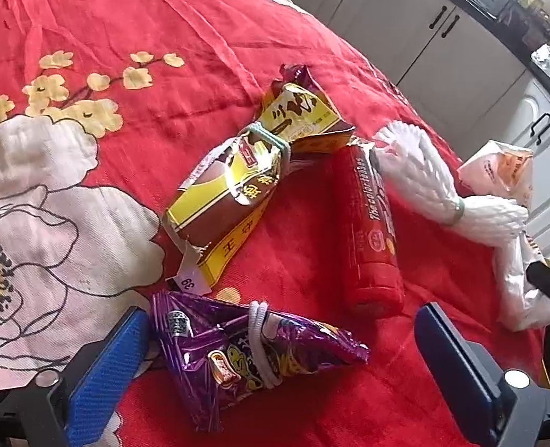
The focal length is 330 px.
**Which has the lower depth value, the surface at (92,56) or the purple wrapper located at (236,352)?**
The nearer one is the purple wrapper located at (236,352).

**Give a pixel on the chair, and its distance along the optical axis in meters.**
This photo doesn't show any chair.

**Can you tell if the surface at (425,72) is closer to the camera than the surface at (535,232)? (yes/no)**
No.

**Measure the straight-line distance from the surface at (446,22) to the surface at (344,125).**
roughly 1.332 meters

